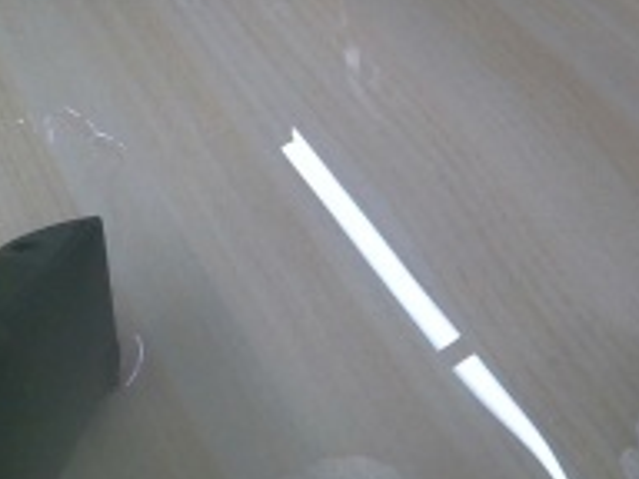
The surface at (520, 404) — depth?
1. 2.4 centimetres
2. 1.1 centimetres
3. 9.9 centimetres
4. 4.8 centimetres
3. 9.9 centimetres
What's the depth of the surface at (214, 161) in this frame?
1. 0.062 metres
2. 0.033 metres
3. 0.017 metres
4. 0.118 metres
4. 0.118 metres
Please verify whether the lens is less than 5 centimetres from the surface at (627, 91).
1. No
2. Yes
1. No
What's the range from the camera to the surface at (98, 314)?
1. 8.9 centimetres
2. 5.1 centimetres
1. 8.9 centimetres
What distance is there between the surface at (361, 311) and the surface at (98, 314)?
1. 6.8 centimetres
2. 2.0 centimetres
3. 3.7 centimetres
3. 3.7 centimetres
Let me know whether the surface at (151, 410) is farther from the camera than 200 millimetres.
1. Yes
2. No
2. No
